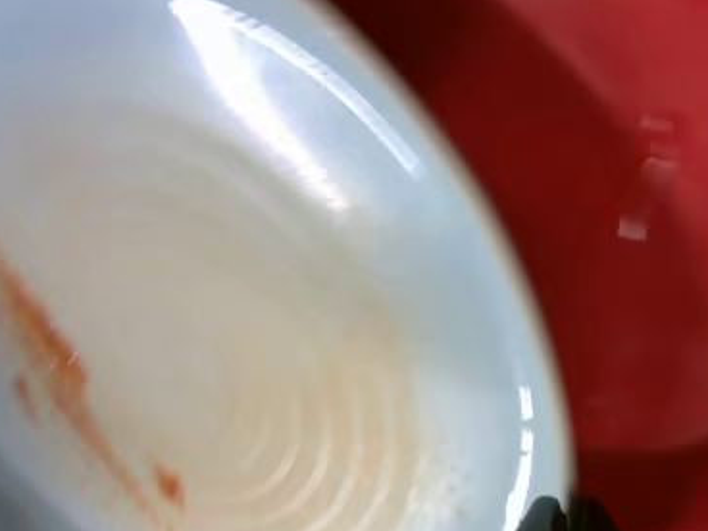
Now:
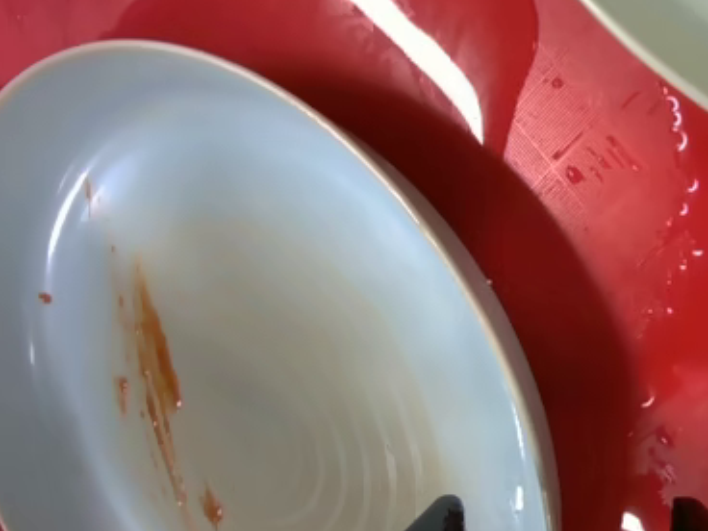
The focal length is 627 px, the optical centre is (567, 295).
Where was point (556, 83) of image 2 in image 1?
out of view
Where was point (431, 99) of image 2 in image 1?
out of view
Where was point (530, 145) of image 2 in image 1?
out of view
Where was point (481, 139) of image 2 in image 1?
out of view
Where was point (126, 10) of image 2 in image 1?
out of view
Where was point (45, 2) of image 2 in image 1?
out of view
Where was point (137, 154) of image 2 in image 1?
out of view
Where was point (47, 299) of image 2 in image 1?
out of view
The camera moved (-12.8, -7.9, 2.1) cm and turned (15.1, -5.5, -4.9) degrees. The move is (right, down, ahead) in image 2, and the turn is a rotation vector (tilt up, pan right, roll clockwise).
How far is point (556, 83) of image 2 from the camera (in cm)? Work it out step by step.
In image 1: out of view, so can't triangulate
Depth by eye ≈ 11.1 cm
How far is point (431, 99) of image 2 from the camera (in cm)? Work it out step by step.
In image 1: out of view, so can't triangulate
Depth by eye ≈ 12.2 cm
